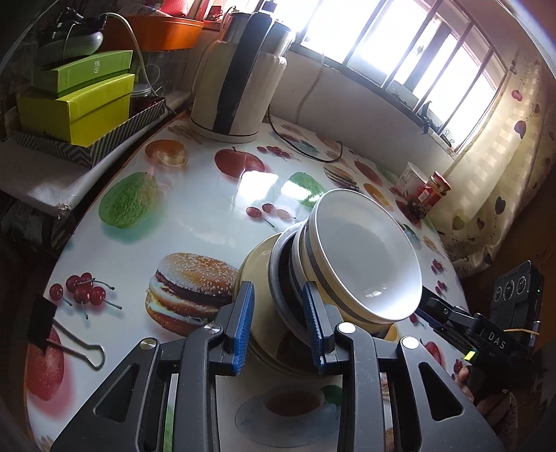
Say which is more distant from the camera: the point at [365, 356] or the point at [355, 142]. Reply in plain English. Of the point at [365, 356] and the point at [355, 142], the one farther from the camera is the point at [355, 142].
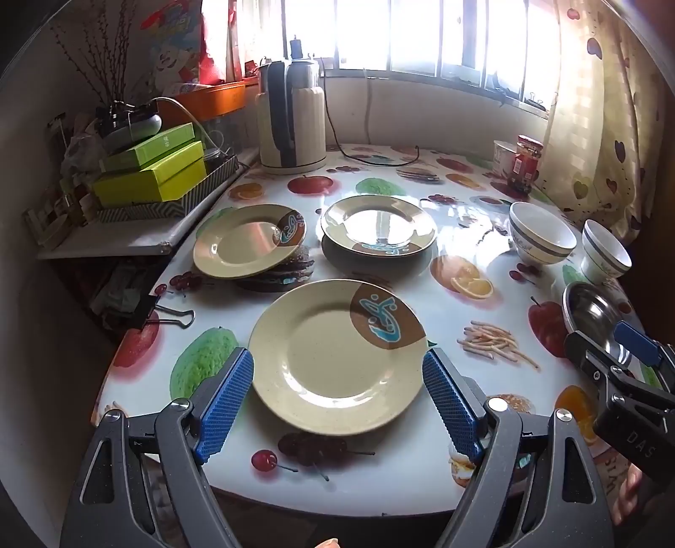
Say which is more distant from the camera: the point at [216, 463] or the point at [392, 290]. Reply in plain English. Of the point at [216, 463] and the point at [392, 290], the one farther from the camera is the point at [392, 290].
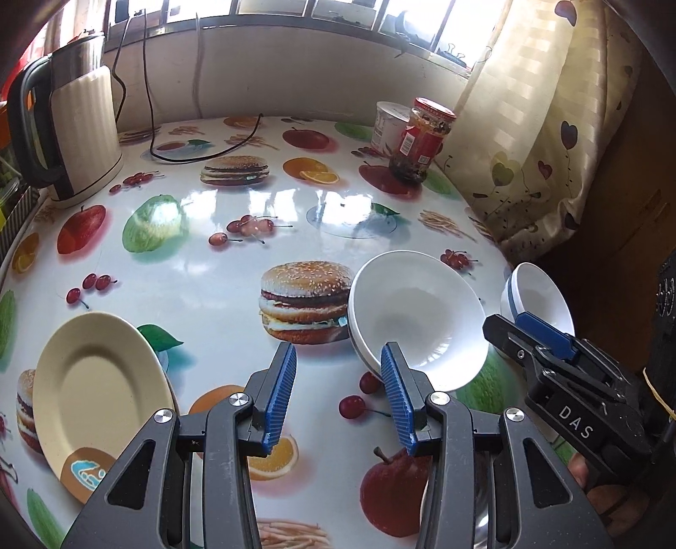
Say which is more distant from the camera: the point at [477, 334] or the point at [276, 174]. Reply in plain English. Of the point at [477, 334] and the point at [276, 174], the one farther from the camera is the point at [276, 174].
